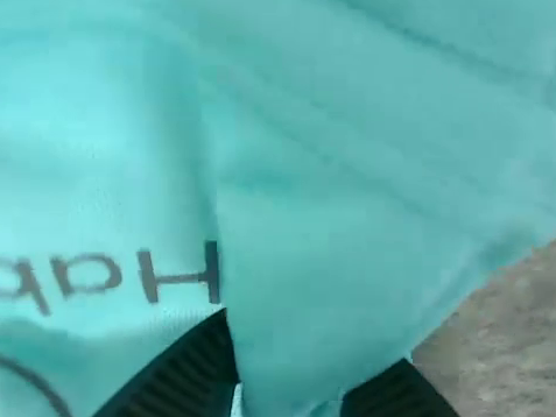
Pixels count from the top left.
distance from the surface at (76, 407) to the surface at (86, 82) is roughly 0.091 m
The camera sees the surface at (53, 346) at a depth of 0.144 m.
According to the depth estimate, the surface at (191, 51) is 0.104 m from the camera.
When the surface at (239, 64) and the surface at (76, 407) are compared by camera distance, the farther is the surface at (76, 407).
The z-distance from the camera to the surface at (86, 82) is 0.110 m.
